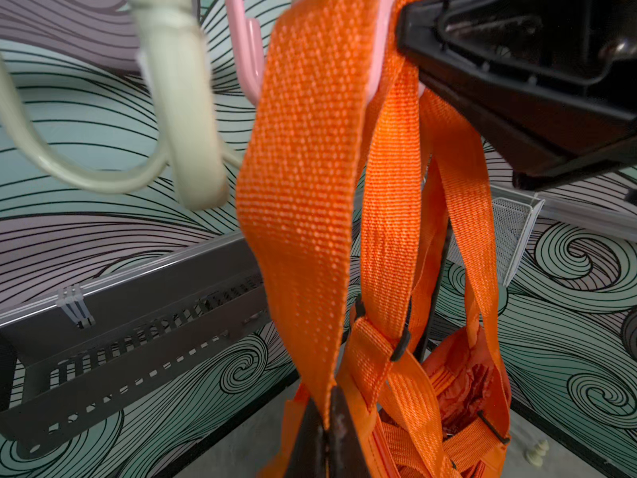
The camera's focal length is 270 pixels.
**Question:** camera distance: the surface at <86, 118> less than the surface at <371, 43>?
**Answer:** No.

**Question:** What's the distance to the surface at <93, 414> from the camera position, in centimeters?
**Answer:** 26 centimetres.

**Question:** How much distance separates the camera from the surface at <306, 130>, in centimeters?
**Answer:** 7 centimetres.

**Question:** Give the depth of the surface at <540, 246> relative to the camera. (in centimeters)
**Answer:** 51 centimetres.

